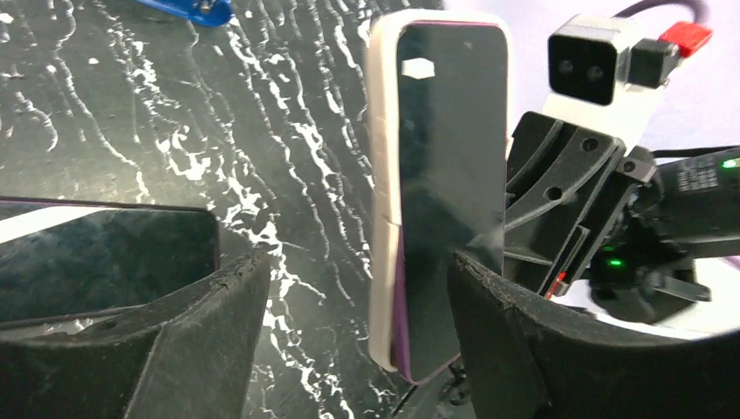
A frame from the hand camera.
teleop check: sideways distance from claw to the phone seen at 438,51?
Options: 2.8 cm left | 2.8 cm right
2.8 cm right
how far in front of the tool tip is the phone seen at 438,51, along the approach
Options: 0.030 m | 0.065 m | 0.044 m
0.044 m
